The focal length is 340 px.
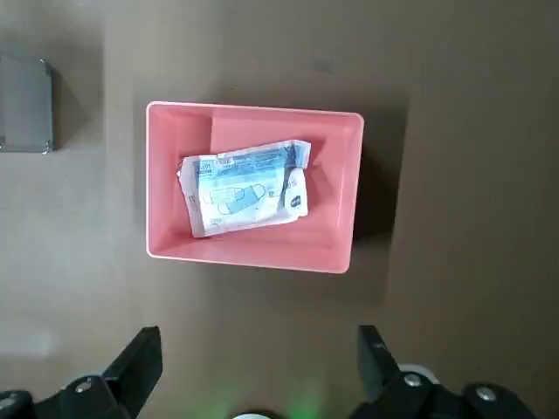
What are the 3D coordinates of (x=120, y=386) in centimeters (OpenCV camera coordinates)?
(-5.1, 5.6, 10.6)

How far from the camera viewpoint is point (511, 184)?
0.578 m

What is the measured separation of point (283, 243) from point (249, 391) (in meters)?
0.320

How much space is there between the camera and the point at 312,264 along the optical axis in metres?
0.537

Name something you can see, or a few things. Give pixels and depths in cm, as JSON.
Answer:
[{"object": "flat plastic-wrapped pale mask packet", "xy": [244, 200], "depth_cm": 58.8}, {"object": "square pink plastic tray", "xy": [162, 193], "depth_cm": 56.3}]

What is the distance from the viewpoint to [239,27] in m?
0.564

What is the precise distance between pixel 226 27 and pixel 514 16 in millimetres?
462

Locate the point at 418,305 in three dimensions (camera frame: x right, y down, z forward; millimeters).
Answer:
(257, 175, 626)

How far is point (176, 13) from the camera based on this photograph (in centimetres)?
56.7

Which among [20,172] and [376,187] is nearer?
[376,187]

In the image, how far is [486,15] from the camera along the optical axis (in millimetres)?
537

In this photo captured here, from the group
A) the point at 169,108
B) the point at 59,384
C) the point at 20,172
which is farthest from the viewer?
the point at 59,384

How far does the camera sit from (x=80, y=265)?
657mm

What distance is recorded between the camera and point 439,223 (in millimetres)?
597

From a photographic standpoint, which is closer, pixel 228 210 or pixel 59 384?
pixel 228 210

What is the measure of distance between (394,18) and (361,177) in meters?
0.263

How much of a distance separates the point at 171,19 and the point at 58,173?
0.348 meters

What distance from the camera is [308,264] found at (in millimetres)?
532
